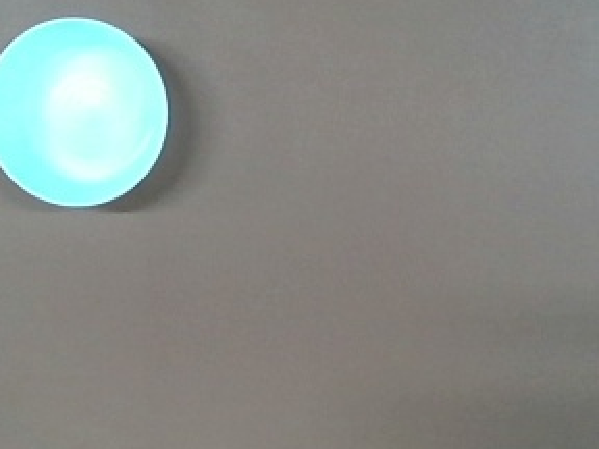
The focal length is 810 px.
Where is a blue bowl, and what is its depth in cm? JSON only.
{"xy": [75, 113], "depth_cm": 55.1}
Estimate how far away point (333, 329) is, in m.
0.564
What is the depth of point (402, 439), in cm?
57.0
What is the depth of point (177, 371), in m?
0.573
